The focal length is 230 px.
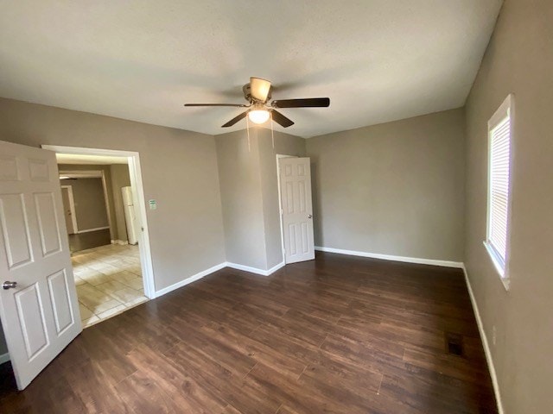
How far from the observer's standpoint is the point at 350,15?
1.33 metres

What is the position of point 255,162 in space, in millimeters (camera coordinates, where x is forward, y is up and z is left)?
(3752, 729, 347)

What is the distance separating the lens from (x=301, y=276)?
3812mm

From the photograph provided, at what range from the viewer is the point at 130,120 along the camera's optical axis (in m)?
3.04

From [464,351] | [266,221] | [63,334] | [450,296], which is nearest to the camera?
[464,351]

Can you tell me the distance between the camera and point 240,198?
4.02 m

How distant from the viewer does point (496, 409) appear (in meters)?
1.49

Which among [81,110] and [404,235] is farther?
[404,235]

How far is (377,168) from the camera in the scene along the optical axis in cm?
418

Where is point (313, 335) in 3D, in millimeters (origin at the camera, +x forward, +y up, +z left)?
(2352, -1317, -377)

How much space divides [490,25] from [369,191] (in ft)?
9.80

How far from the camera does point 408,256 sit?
13.4ft

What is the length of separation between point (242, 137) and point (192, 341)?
9.66ft

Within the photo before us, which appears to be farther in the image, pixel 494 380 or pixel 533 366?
pixel 494 380

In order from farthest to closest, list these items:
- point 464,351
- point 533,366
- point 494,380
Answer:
point 464,351, point 494,380, point 533,366

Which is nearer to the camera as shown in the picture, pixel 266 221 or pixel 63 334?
pixel 63 334

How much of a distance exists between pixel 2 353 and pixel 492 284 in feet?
14.5

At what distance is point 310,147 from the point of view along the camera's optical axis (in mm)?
4898

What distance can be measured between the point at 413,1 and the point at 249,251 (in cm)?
363

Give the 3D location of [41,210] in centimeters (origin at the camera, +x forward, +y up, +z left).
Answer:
(221, -3, 227)

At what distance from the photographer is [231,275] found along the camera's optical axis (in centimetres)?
402

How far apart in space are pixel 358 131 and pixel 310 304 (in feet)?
10.4

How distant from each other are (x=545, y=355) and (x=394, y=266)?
10.7 ft
